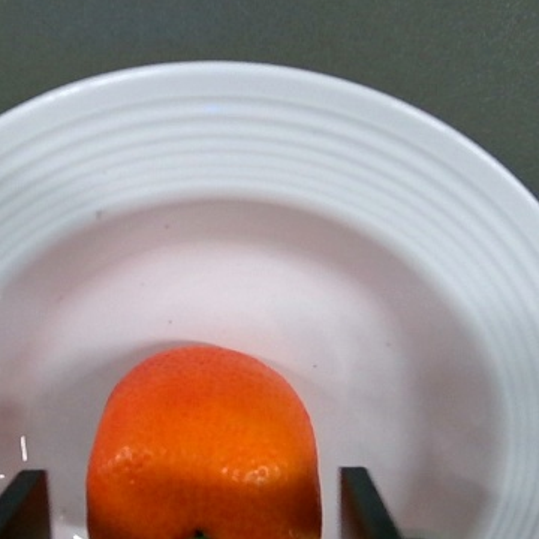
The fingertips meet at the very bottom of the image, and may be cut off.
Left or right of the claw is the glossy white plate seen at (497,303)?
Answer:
The glossy white plate seen at (497,303)? right.
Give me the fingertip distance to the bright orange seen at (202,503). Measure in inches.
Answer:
About 1.4 inches straight-line.
